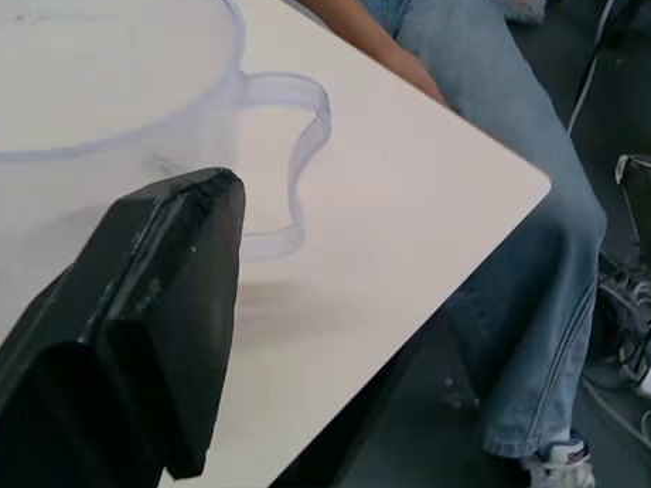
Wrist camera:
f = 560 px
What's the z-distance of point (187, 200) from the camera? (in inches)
Depth: 3.0 in.
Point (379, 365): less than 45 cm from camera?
yes
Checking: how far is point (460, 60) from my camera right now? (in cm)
Its depth is about 67.3 cm.
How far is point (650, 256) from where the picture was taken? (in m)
It's roughly 0.085 m from the lens.
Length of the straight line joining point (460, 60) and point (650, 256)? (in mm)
Approximately 643 mm.
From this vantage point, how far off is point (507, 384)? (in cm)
Depth: 68.1 cm.
